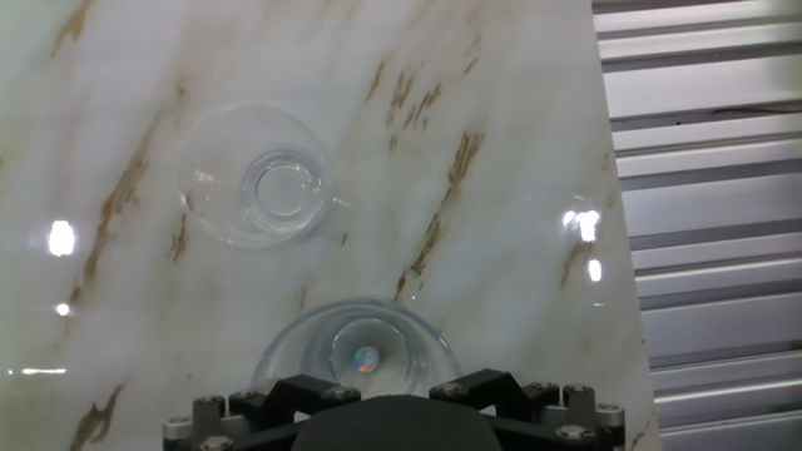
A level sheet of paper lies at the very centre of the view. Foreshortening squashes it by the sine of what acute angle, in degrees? 87
